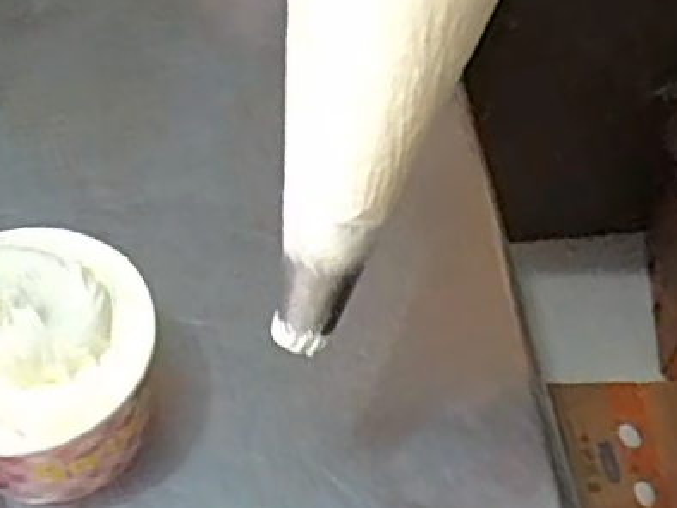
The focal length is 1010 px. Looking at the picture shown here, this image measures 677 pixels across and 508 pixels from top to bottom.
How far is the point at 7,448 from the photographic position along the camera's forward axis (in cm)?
27.6

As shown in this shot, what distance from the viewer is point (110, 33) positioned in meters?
0.475

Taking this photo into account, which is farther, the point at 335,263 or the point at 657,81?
the point at 657,81

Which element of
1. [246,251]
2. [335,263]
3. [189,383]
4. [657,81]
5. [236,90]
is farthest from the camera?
[657,81]

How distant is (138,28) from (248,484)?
244 millimetres

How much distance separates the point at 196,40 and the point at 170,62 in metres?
0.017

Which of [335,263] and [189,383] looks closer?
[335,263]

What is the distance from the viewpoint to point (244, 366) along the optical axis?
0.354 metres

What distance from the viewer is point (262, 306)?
37.5 centimetres

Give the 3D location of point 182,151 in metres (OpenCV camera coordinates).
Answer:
(-0.067, -0.044, 0.436)

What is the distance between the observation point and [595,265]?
1410mm

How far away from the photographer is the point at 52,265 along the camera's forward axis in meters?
0.311

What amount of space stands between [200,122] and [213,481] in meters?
0.179

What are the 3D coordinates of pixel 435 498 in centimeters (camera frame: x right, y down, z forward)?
(3.2, 8.0, 33.2)

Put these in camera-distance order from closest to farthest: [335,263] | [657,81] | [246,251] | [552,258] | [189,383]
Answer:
[335,263]
[189,383]
[246,251]
[657,81]
[552,258]

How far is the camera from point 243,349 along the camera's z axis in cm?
35.9

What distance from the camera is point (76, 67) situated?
464 millimetres

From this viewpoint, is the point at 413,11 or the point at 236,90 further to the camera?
the point at 236,90

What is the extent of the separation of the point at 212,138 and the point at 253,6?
82 mm

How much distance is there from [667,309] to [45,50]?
3.233 ft

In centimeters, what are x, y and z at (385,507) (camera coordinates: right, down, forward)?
(1.5, 8.2, 32.8)

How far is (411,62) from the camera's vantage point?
0.228 m

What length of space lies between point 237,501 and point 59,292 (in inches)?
3.51
